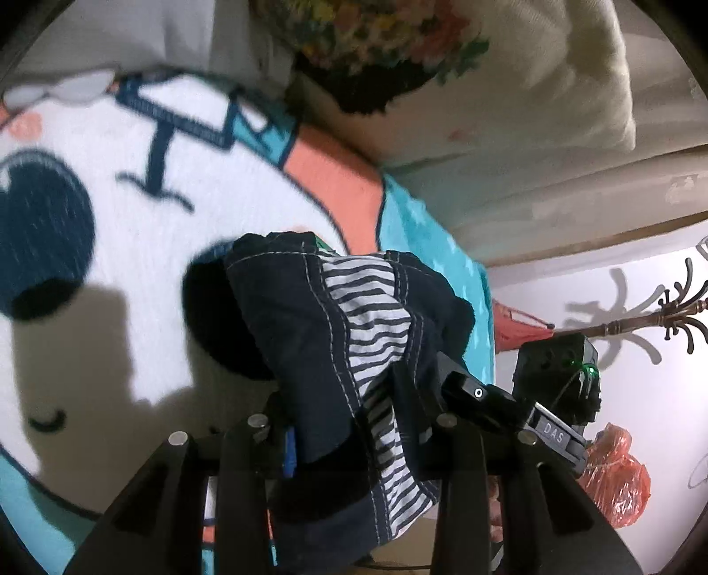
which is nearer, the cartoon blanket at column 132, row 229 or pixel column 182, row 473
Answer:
Pixel column 182, row 473 is closer to the camera.
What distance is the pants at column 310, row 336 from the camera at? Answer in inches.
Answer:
Depth: 3.9 in.
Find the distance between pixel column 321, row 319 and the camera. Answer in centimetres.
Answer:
10.5 cm, roughly.
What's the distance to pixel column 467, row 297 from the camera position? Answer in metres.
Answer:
Roughly 0.533 m.
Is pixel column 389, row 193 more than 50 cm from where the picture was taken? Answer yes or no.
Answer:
no
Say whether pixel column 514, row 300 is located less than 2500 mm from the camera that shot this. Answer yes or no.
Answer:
yes
